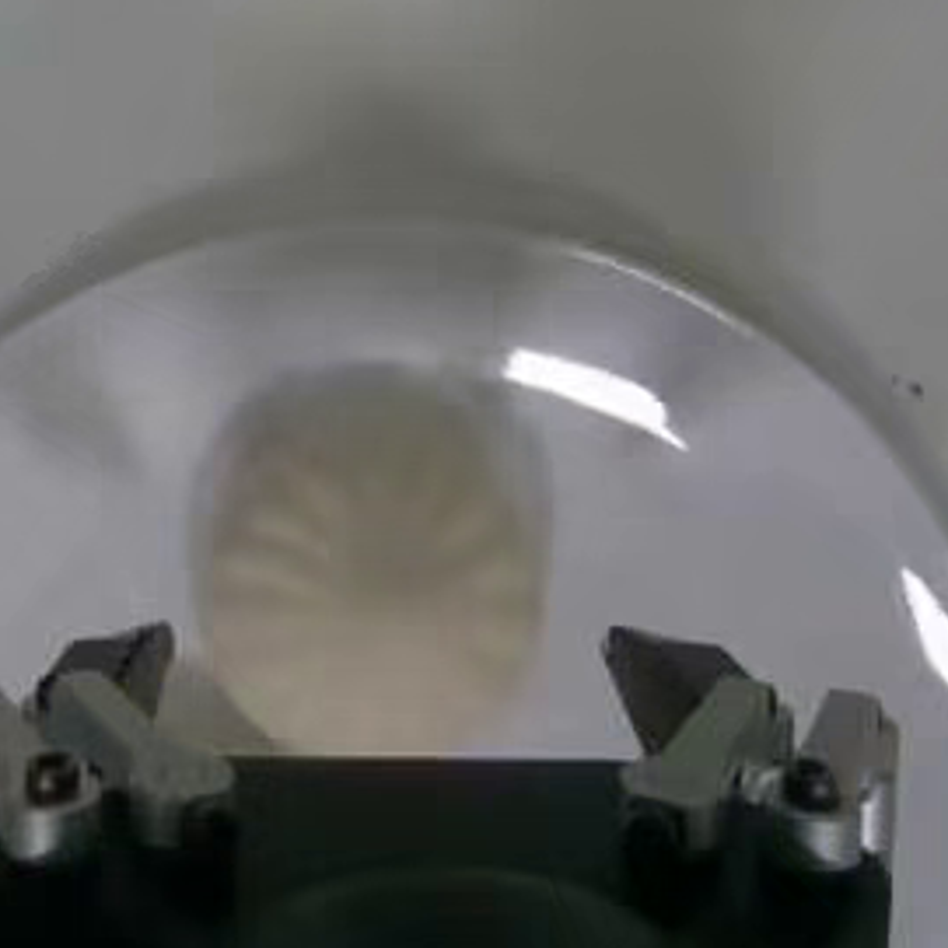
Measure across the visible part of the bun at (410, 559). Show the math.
True span ≈ 7.7 cm
Endpoints: (197, 559), (547, 559)
Span in the image = 547 − 197 = 350 px
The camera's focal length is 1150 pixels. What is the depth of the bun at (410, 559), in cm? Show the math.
Distance = focal length × true span ÷ span in the image = 1150 × 7.7 ÷ 350 = 25.3 cm
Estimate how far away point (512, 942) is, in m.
0.127
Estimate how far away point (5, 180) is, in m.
0.275
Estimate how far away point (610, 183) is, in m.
0.297
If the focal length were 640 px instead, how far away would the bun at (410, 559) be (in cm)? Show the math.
Distance = focal length × true span ÷ span in the image = 640 × 7.7 ÷ 350 = 14.1 cm
